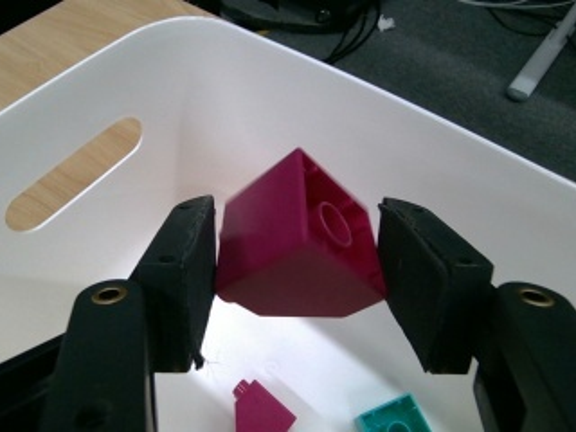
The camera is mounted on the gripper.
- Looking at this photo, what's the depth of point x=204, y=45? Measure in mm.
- I'd say 196 mm.
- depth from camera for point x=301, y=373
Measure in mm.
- It's 240 mm away.
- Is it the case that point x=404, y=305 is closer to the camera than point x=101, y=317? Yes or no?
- No
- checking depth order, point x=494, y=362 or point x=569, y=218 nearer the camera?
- That's point x=494, y=362.
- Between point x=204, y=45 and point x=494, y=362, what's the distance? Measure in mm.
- Around 185 mm, point to point.
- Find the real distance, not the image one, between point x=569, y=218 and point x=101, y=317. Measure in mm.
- They're about 160 mm apart.
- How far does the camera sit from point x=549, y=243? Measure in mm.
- Somewhere near 159 mm.
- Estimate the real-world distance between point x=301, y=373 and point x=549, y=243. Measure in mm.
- Around 151 mm.
